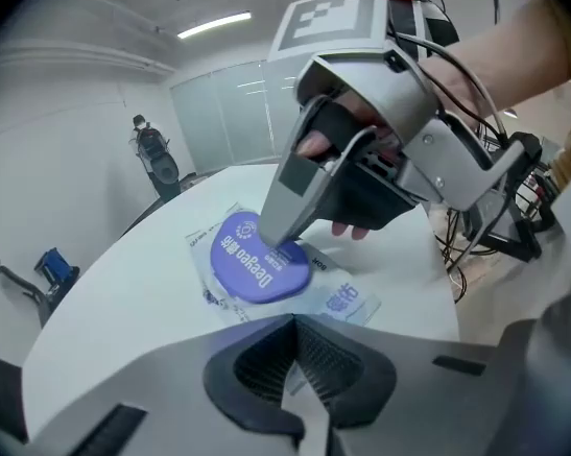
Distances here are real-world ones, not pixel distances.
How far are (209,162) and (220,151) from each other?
18.08 inches

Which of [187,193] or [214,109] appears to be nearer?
[187,193]

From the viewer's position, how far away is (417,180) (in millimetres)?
74

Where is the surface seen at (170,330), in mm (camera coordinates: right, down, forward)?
(-120, 103, 123)

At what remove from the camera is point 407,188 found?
0.077 meters

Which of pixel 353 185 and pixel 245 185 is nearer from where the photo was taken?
pixel 353 185

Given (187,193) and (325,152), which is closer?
(325,152)

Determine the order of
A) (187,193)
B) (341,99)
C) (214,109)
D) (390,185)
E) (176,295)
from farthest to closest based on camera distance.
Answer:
(214,109) → (187,193) → (176,295) → (390,185) → (341,99)

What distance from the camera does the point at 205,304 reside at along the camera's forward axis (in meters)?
0.145

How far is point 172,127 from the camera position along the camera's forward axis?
3.188 meters

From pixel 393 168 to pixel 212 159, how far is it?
15.568 ft

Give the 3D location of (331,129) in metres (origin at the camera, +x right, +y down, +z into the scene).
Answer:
(0.025, -0.055, 0.079)

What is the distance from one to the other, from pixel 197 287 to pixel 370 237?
8.69 inches

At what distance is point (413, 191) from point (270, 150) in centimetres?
427.6

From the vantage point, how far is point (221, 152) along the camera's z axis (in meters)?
3.865

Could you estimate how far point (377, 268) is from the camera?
0.144 metres

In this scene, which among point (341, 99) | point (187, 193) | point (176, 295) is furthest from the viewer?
point (187, 193)

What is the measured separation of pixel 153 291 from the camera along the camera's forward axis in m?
0.164

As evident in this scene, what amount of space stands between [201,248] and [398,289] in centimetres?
22.5

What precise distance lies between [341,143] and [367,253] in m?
0.131

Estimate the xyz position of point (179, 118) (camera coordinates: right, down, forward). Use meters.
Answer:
(-2.769, -2.888, 3.257)

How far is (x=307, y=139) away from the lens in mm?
85

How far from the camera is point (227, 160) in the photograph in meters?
3.981
